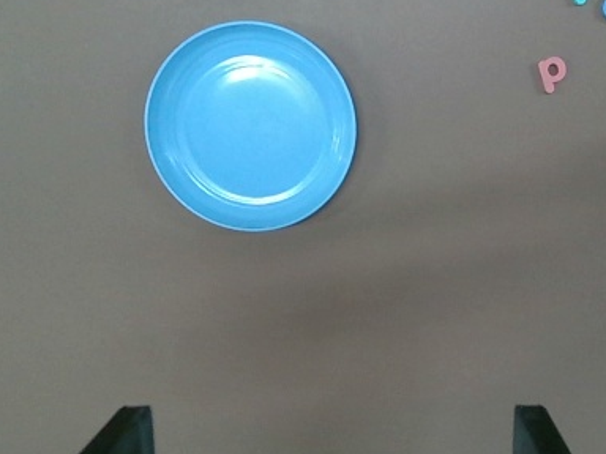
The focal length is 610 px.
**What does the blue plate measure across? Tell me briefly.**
About 19.7 cm, judging by the image.

